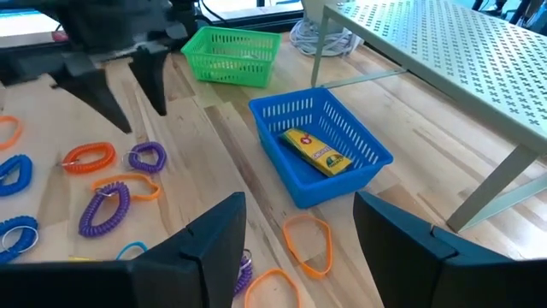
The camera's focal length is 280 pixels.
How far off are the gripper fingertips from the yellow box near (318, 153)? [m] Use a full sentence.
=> From the fingertips, the distance to the yellow box near (318, 153) comes to 0.240 meters.
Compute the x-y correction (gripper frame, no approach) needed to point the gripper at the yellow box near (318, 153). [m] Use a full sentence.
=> Aligning the claw with the yellow box near (318, 153) in the gripper's own frame takes 0.037 meters to the right and 0.066 meters down.
